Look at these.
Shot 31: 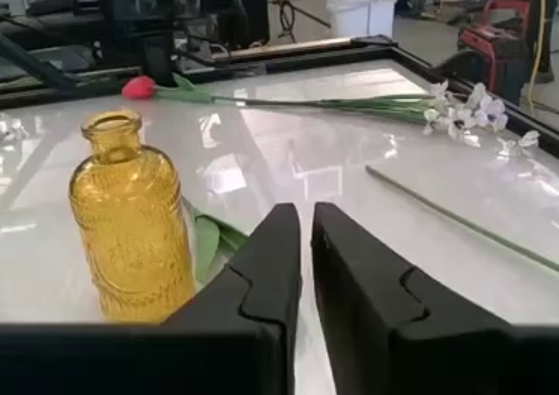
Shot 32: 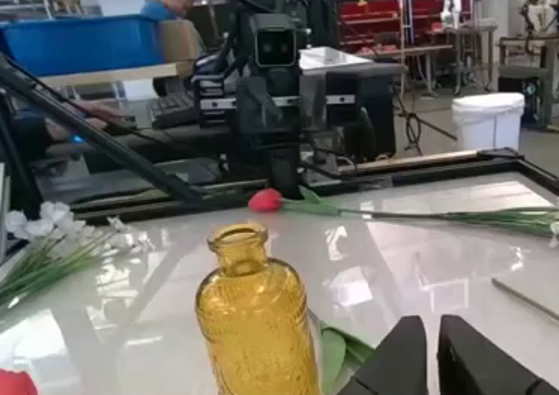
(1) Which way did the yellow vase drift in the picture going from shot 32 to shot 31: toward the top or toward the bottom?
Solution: toward the top
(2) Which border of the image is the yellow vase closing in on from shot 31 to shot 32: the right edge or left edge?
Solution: right edge
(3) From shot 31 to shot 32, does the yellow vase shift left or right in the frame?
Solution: right
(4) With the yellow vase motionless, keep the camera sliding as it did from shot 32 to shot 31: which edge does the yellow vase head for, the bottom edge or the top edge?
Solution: the top edge
